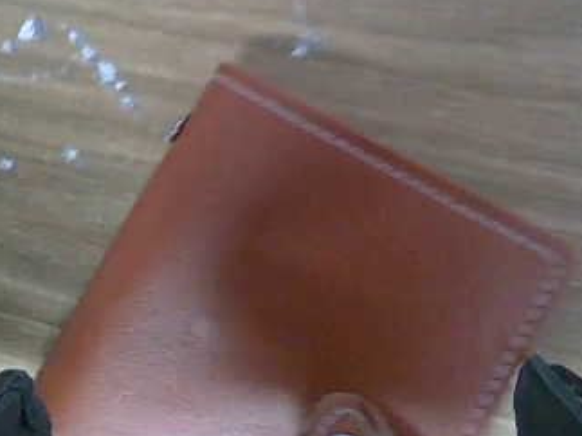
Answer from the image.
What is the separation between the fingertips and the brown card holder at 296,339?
3.5 centimetres.
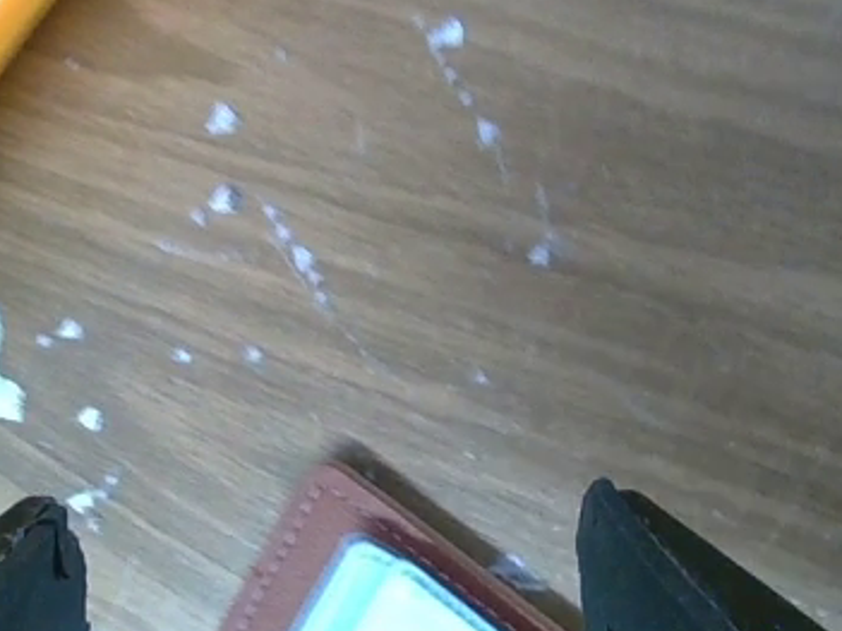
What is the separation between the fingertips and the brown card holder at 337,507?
5.7 centimetres.
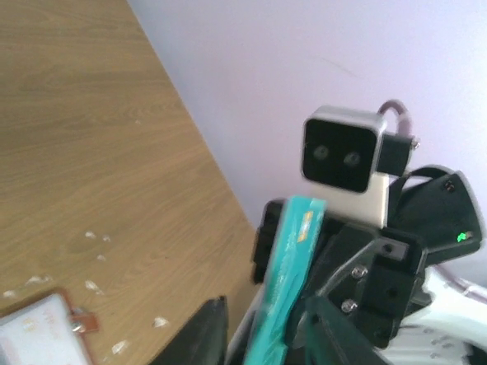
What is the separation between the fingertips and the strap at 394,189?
20.3 centimetres.
